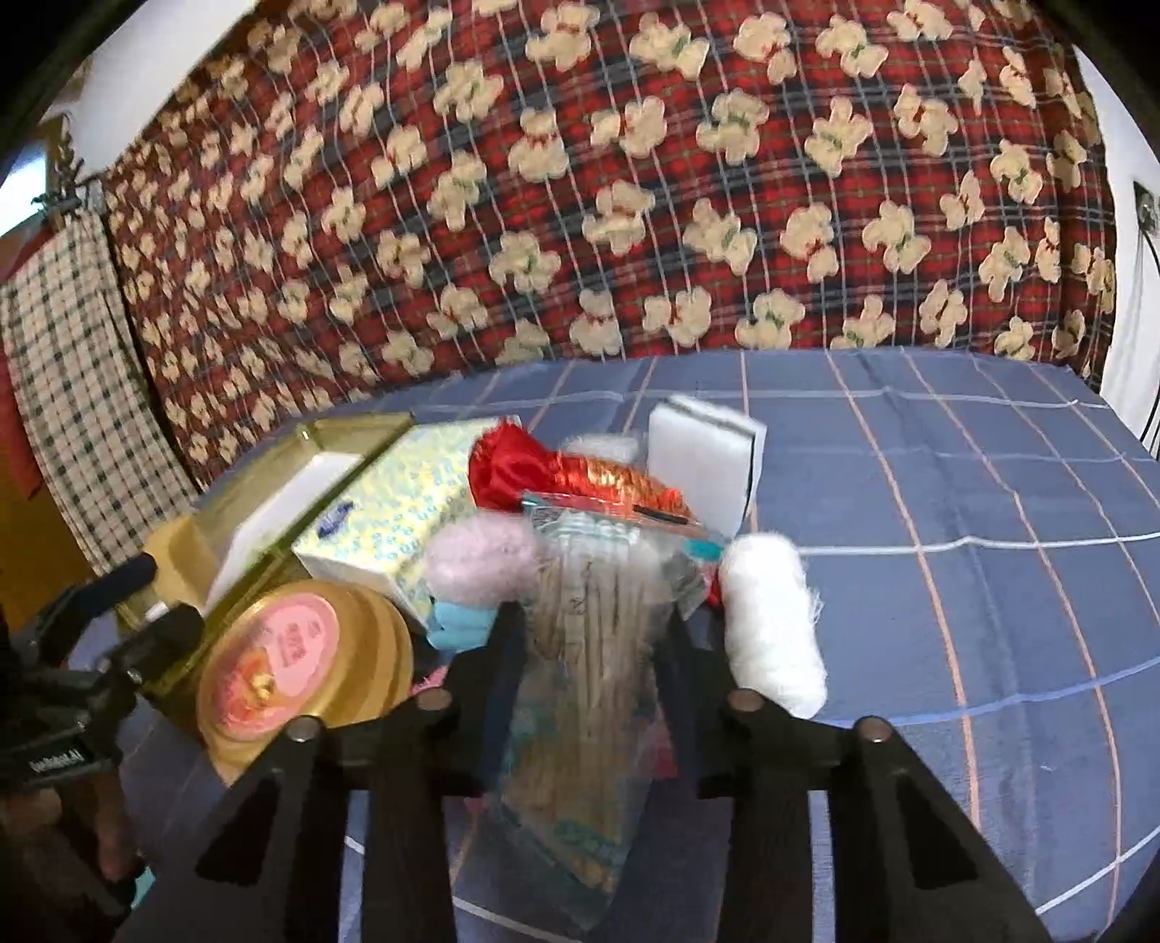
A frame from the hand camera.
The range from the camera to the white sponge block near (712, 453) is 7.8 in.
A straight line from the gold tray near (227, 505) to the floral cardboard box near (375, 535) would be 11.0 in long.
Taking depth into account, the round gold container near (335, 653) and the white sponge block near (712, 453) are 7.0 in apart.
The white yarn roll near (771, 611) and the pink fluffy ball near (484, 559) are 4.1 in apart.
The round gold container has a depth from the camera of 5.5 in.
